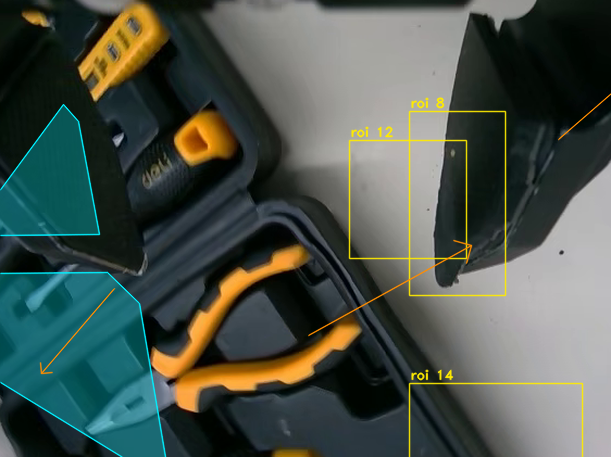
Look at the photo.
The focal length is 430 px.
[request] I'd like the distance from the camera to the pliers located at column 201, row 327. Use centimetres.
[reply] 16.5
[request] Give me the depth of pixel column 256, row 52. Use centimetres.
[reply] 14.7
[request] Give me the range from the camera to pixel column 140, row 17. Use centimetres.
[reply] 14.4
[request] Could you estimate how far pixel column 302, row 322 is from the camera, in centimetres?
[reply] 16.1
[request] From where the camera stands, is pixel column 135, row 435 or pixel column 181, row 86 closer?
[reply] pixel column 181, row 86
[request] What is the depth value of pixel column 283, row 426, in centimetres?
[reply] 16.8
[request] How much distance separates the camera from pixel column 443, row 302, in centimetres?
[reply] 14.9
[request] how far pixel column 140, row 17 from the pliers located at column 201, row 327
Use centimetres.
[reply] 11.2
